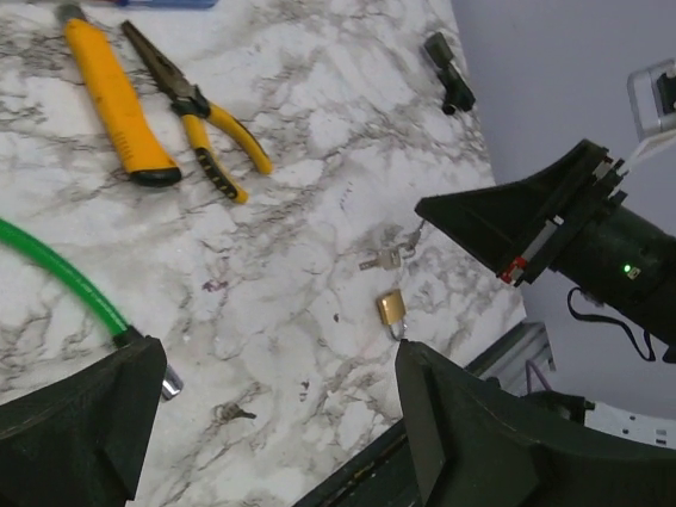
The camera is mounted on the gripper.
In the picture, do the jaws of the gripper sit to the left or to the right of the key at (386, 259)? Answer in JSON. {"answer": "left"}
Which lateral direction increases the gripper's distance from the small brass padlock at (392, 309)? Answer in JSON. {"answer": "left"}
